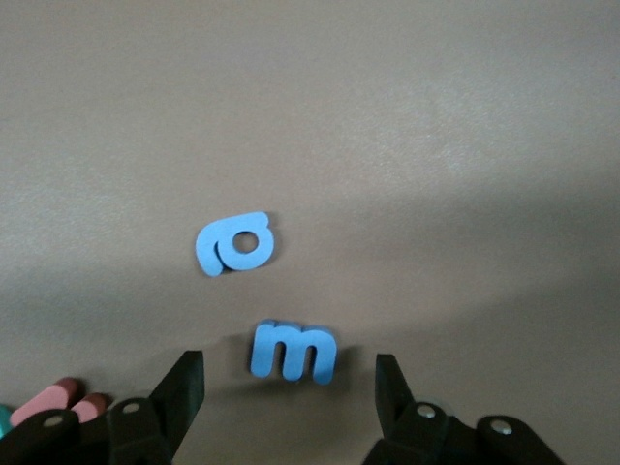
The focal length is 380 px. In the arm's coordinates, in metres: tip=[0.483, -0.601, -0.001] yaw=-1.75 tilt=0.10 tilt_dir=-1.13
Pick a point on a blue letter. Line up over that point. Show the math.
Blue letter: at (297, 339)
Where the gripper would land: (289, 377)
Error right in the picture: about 0.004 m
Error up in the picture: about 0.017 m
Picture right, in the arm's axes = (cos(yaw), sin(yaw)) = (cos(-1.75), sin(-1.75)) = (-0.178, -0.984)
Picture up, in the arm's axes = (-sin(yaw), cos(yaw)) = (0.984, -0.178)
Move = error right * picture right + error up * picture up = 0.004 * (-0.178, -0.984) + 0.017 * (0.984, -0.178) = (0.016, -0.007) m
Target = tip + move = (0.483, -0.601) + (0.016, -0.007) = (0.499, -0.608) m
Length of the move = sqrt(0.016^2 + (-0.007)^2) = 0.017 m
Lined up before moving (within 0.02 m)? 0.017 < 0.02, so yes
